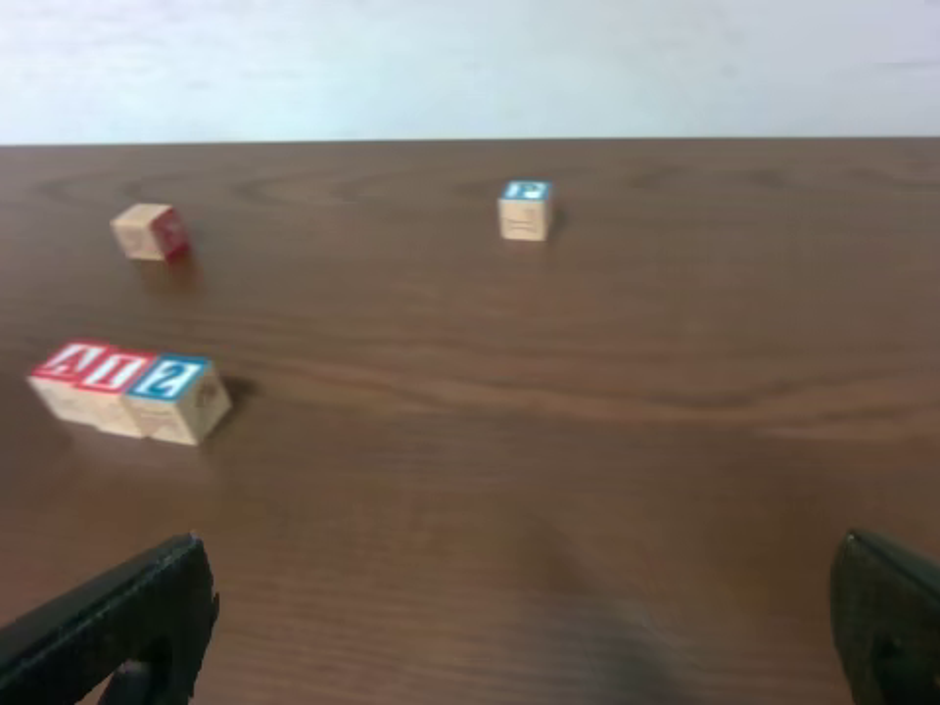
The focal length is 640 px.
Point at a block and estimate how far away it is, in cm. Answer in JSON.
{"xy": [175, 398], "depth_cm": 28.9}
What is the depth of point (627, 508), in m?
0.263
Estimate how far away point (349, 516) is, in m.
0.269
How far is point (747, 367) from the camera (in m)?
0.323
